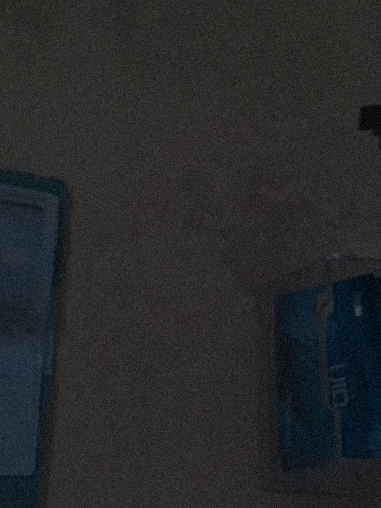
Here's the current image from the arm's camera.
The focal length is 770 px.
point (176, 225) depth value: 15.9 inches
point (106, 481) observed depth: 12.9 inches
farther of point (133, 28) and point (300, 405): Point (133, 28)
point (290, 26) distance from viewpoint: 20.0 inches
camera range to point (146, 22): 18.4 inches
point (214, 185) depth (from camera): 16.7 inches
